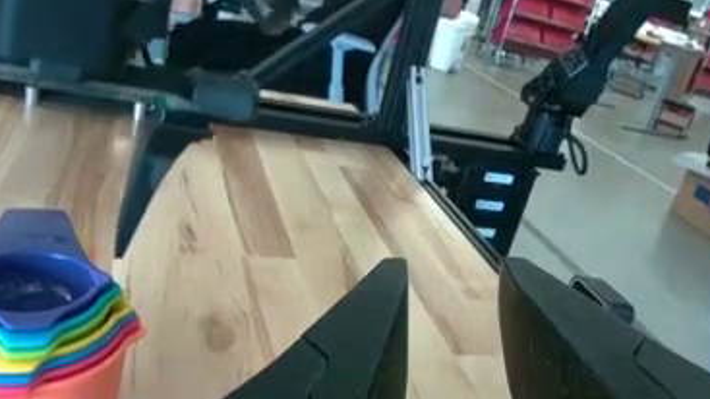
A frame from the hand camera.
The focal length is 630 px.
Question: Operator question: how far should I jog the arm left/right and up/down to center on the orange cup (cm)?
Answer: left by 14.4, then down by 11.8

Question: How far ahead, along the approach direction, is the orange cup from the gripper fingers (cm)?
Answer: 11.7

